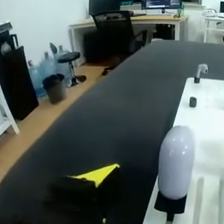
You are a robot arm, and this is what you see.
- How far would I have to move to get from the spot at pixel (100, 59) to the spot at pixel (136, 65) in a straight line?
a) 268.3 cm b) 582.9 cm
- a
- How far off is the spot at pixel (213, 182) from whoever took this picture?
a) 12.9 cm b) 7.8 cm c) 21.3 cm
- a
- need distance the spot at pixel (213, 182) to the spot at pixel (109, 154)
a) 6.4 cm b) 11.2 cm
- b
